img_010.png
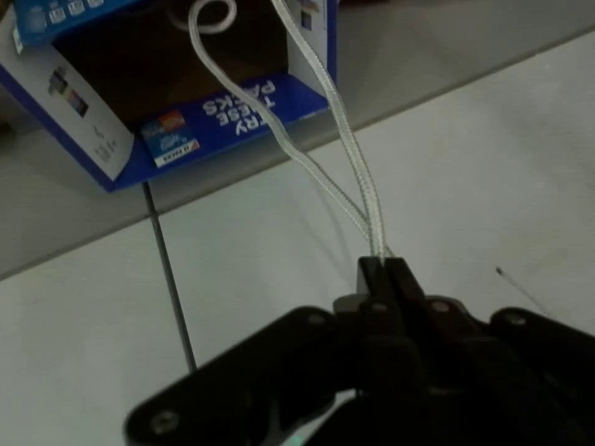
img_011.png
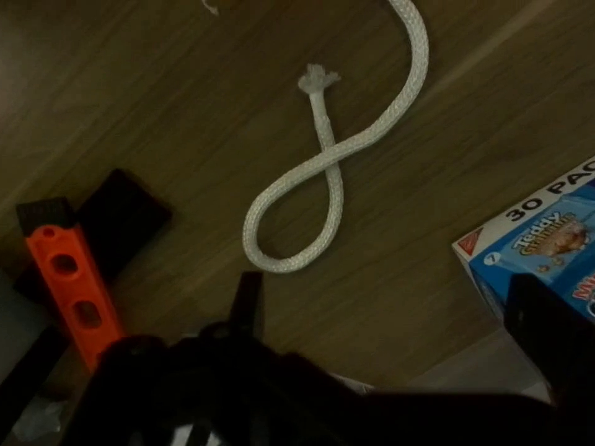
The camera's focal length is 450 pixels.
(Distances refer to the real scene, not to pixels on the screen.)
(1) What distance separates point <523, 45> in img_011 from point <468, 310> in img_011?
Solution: 265 millimetres
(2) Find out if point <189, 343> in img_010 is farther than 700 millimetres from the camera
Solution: nope
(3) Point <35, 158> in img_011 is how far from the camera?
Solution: 416 millimetres
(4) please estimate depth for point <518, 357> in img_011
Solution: 510 millimetres
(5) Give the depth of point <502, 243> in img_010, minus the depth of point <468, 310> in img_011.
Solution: -103 millimetres
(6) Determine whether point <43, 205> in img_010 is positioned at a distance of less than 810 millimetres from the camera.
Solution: yep
